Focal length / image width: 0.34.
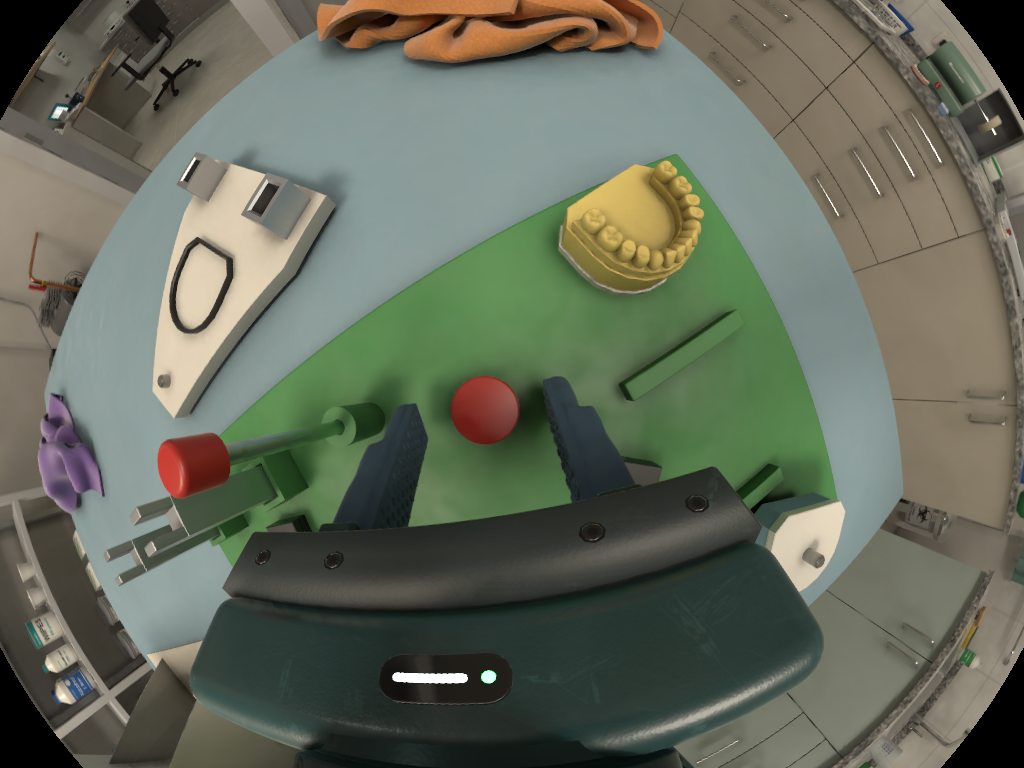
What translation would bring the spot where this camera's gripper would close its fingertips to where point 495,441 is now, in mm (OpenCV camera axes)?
(5, 15, 7)

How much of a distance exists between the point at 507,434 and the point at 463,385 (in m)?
0.030

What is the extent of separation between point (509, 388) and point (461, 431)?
0.030m

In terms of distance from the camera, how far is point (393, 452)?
114 millimetres

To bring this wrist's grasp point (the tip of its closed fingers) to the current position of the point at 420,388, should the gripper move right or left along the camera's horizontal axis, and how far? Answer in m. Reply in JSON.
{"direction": "left", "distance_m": 0.034}

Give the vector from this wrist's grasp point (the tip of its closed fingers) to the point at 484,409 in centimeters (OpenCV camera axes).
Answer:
(0.0, 0.0, 0.7)

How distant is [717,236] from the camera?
0.169 meters

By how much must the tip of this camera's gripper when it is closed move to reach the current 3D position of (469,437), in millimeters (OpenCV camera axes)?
(-7, 13, 7)

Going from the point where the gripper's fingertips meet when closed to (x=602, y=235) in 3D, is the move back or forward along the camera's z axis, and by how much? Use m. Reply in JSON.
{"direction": "back", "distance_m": 0.025}

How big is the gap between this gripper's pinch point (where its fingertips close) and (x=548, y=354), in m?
0.045

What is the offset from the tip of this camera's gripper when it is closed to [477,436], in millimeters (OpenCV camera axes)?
(-3, 13, 7)

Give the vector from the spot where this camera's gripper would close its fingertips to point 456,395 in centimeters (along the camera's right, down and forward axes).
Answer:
(-1.3, -0.6, 0.7)

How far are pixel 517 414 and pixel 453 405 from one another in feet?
0.098

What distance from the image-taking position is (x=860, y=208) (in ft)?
1.947

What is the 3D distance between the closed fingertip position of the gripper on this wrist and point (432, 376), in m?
0.037

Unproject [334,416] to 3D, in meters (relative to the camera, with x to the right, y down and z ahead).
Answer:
(-0.078, 0.014, 0.138)

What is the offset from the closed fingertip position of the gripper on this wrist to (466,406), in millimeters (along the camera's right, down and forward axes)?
(-8, -1, 7)

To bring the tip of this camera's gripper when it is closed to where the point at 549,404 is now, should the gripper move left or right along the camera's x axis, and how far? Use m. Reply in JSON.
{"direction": "right", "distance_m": 0.027}

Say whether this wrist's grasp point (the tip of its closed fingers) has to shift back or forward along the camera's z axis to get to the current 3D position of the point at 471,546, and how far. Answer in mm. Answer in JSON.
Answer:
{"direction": "back", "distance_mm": 94}

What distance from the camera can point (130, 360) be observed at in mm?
186
